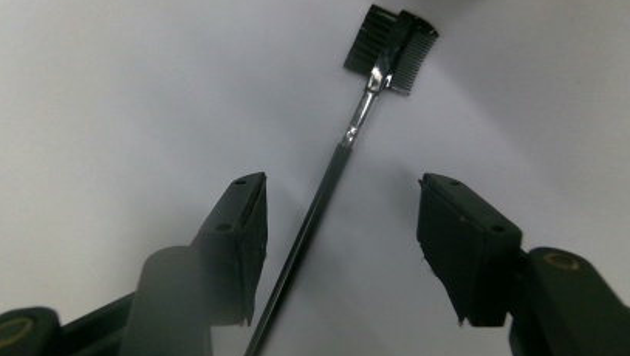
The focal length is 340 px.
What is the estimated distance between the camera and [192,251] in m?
0.066

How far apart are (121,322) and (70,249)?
0.113 metres

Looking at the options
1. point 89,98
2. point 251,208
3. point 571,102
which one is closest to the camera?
point 251,208

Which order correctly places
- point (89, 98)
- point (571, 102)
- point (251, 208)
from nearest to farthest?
point (251, 208) → point (571, 102) → point (89, 98)

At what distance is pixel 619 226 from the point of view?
0.382ft

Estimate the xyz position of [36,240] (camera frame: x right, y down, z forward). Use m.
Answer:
(-0.125, 0.028, 0.149)

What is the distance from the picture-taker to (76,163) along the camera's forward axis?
0.459 ft

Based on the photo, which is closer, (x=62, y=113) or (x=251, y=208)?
(x=251, y=208)

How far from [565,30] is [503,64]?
2.1cm

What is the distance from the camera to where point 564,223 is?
0.119 m

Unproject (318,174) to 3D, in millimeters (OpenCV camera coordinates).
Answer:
(1, -1, 127)

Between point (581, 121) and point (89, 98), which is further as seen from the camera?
point (89, 98)

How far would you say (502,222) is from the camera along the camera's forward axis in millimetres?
71

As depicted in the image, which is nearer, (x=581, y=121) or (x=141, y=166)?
(x=581, y=121)

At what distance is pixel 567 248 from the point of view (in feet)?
0.393

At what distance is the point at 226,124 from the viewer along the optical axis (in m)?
0.129

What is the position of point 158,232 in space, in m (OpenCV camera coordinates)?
(-0.066, 0.023, 0.140)

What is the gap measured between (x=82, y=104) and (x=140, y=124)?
2.6 cm

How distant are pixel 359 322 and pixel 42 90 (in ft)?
0.527

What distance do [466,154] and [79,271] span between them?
6.67 inches

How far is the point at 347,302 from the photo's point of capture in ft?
0.441

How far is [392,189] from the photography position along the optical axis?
12.5 cm

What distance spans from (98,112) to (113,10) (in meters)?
0.040
